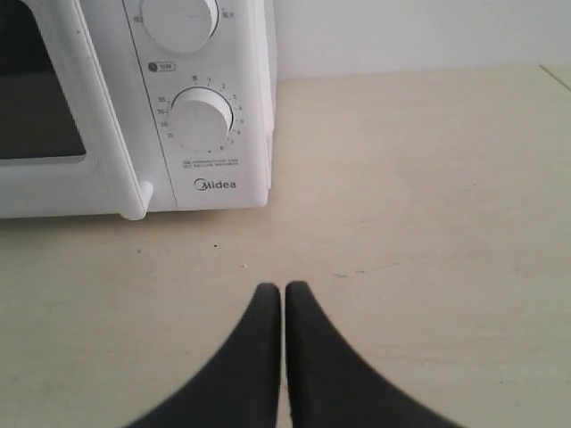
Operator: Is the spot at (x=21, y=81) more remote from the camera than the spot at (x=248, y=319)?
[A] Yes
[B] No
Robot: A
